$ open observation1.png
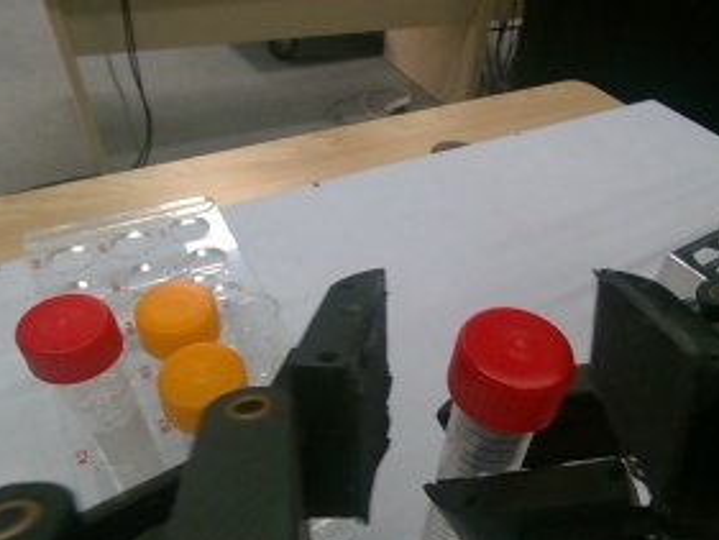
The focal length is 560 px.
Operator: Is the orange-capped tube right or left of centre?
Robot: left
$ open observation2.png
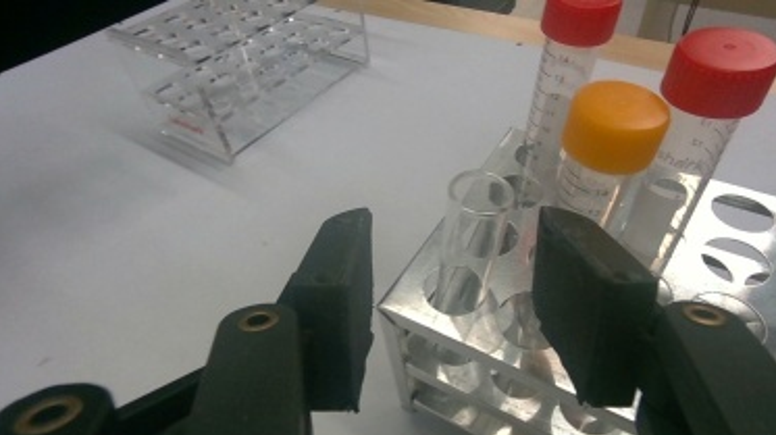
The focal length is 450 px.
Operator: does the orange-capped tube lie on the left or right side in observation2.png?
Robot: right
